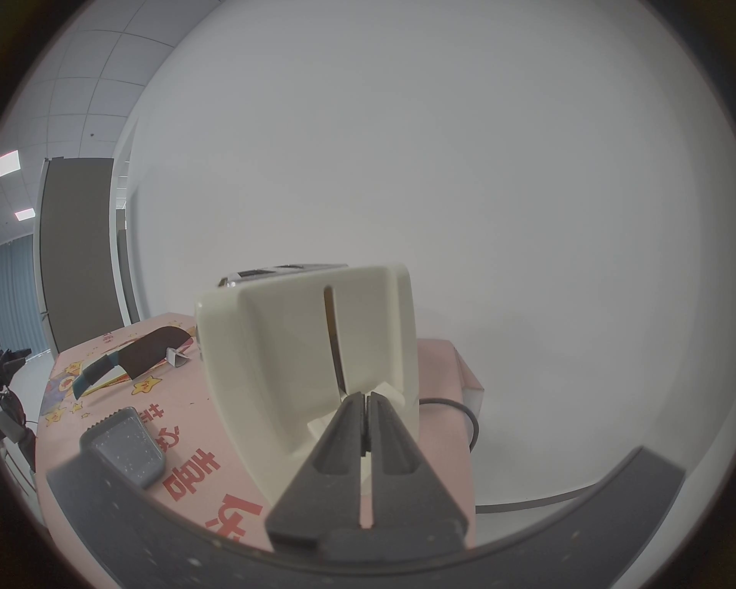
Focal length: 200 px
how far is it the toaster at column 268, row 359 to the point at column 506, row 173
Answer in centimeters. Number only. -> 41.6
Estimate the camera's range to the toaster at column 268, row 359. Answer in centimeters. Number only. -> 7.6
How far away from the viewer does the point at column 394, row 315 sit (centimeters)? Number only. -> 11.6
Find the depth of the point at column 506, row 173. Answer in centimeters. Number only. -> 26.9
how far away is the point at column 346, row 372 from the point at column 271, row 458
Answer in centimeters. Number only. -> 5.9
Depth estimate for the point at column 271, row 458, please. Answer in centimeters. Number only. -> 7.3
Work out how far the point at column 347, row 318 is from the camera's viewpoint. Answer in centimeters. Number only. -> 10.0
